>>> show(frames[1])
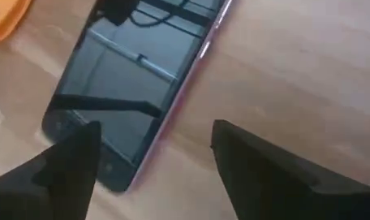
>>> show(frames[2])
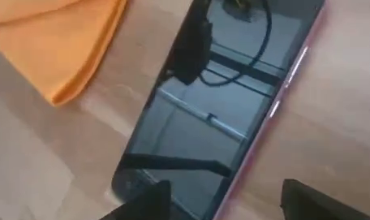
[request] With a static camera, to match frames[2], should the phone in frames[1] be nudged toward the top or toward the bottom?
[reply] Toward the bottom
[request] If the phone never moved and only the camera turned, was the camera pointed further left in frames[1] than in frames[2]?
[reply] No
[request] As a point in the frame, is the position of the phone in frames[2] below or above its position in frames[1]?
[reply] Below
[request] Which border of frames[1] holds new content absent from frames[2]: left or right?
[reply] Right
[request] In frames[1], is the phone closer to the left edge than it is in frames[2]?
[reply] Yes
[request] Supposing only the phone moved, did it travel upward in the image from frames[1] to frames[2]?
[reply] No
